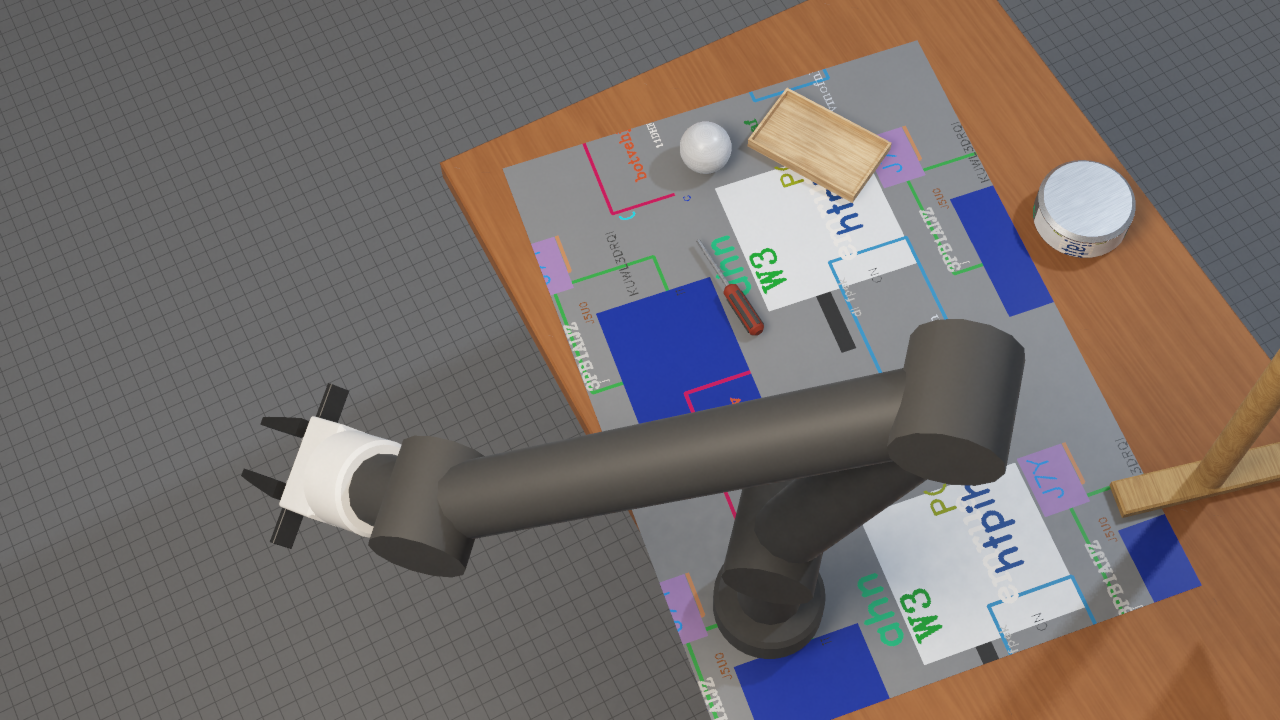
The distance separating the point at (789,129) and the ball seen at (705,147) is roughly 0.3 feet.
The range from the camera to the can seen at (1084,208) is 5.1 feet.
The vector from the can seen at (1084,208) to the screwdriver seen at (737,300) has a length of 1.0 feet.
The camera sees the tray seen at (819,145) at a depth of 5.3 feet.
The distance from the camera to the ball seen at (705,147) is 5.1 feet.
Looking at the screwdriver seen at (737,300) and the point at (394,338), the camera sits closer to the screwdriver seen at (737,300).
From the lens, the point at (694,503) is about 4.8 feet away.
The camera is separated from the point at (789,129) by 5.3 feet.
